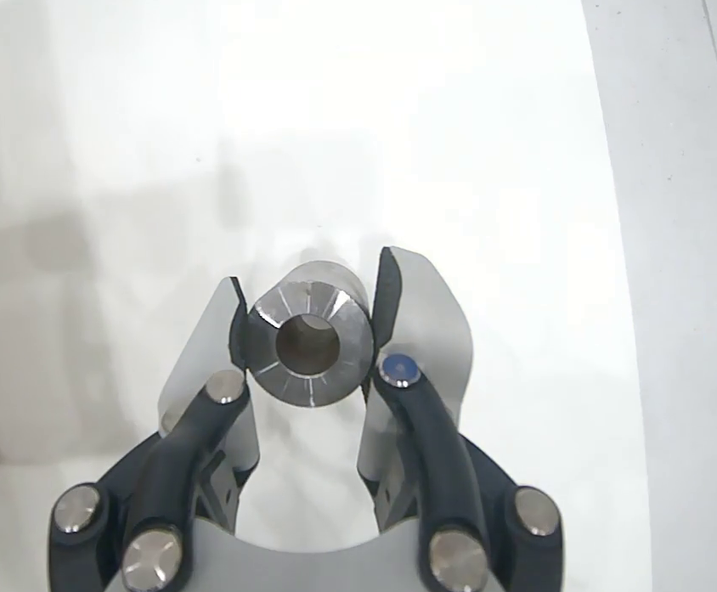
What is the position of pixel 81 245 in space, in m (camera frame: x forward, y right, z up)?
(0.182, -0.131, 0.021)

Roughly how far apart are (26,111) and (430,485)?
232 millimetres

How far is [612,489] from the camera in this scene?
7.17 inches

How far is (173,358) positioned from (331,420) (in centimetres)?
7.7

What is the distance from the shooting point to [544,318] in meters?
0.17

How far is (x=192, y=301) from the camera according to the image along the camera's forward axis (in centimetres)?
18.3

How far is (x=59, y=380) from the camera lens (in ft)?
0.63

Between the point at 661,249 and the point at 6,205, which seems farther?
the point at 661,249

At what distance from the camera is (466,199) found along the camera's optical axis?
169mm

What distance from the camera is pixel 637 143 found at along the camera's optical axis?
69.6 cm

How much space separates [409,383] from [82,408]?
0.597ft

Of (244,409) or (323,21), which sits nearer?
(244,409)

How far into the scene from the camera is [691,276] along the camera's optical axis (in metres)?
0.70

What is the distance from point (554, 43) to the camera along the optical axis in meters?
0.16

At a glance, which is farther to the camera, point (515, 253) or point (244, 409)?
point (515, 253)

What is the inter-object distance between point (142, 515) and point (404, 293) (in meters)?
0.07

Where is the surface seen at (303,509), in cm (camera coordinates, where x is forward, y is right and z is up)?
(19.2, -2.6, -9.9)

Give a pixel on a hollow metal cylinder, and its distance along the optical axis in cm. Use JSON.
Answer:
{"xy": [310, 346], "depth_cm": 11.7}
